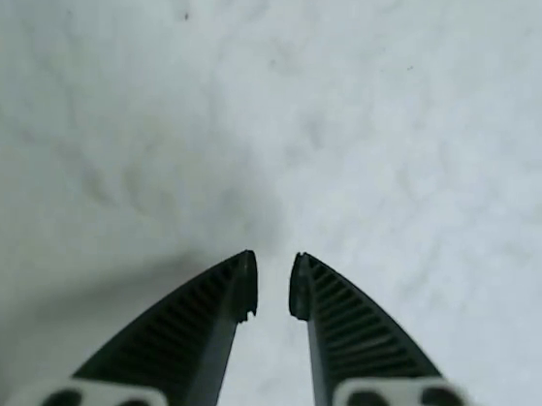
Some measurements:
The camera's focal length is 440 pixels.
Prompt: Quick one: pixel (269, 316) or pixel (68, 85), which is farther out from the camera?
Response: Looks like pixel (269, 316).

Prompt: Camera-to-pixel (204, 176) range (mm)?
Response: It's roughly 146 millimeters from the lens.

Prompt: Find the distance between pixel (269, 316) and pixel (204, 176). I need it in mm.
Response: Close to 54 millimeters.

